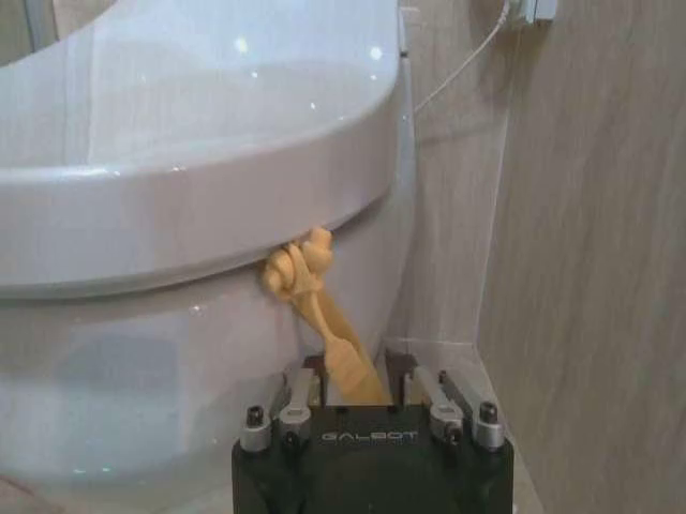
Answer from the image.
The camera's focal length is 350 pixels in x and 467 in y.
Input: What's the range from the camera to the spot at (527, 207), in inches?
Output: 28.2
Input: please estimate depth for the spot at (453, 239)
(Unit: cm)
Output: 78.9
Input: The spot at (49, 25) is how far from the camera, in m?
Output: 0.766
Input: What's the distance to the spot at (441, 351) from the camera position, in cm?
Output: 83.2
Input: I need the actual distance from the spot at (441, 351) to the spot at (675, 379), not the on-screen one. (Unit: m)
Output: 0.490
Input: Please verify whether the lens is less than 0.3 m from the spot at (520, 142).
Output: no
